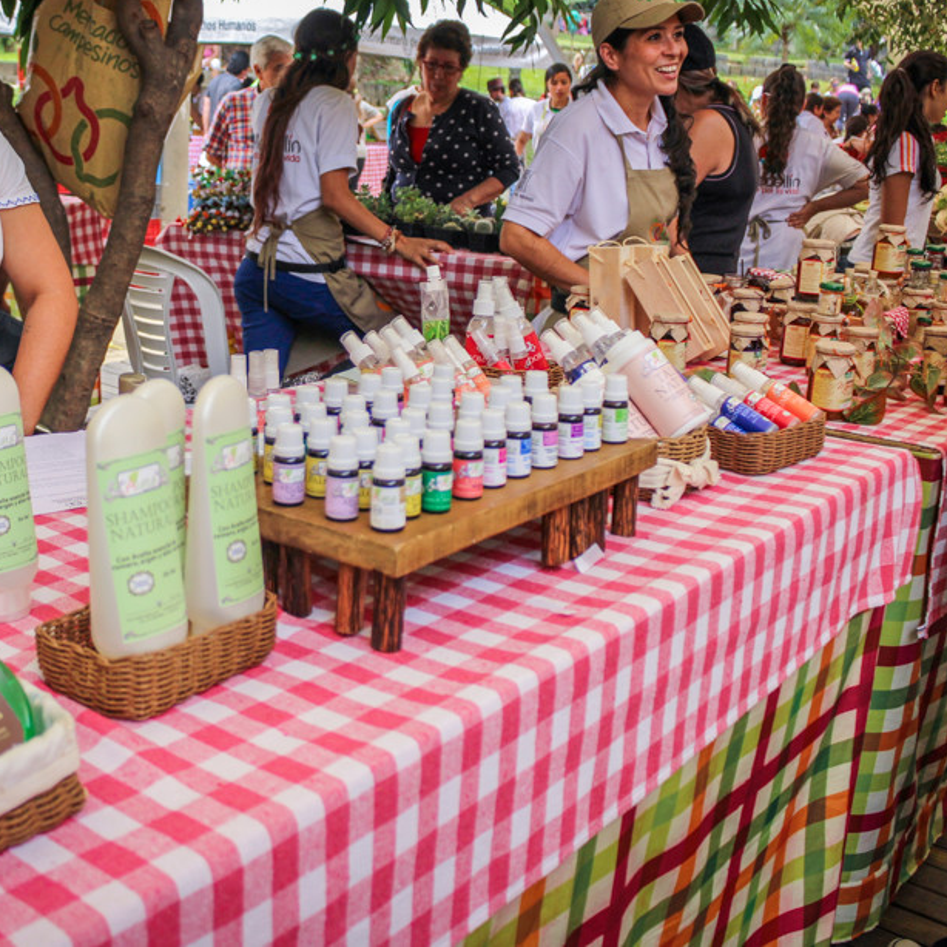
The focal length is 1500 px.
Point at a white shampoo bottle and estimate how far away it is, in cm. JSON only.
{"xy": [133, 529], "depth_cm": 110.5}
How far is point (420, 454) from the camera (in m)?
1.294
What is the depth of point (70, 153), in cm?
234.4
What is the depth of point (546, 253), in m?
2.567
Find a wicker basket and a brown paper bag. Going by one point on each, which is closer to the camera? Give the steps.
Wicker basket: pixel (150, 671), depth ≈ 113.2 cm
Brown paper bag: pixel (85, 88), depth ≈ 227.7 cm
Depths: 113.2 < 227.7
Closer to the camera: wicker basket
